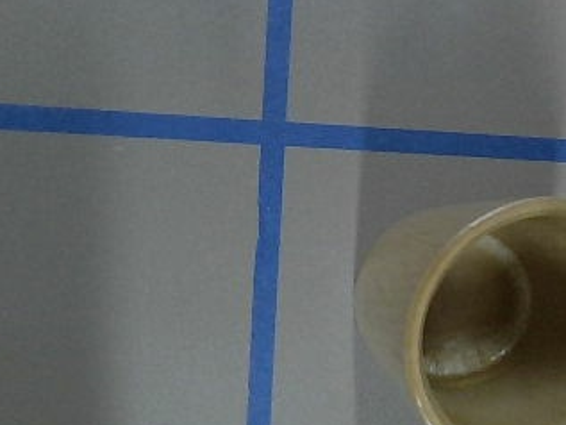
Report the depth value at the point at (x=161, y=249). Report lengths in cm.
34.1 cm

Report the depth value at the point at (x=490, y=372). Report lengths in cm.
33.3 cm

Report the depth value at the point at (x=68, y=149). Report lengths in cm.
34.1 cm

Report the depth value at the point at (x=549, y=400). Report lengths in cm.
27.5 cm

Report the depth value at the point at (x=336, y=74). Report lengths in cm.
34.2 cm

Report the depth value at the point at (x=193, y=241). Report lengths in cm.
34.2 cm

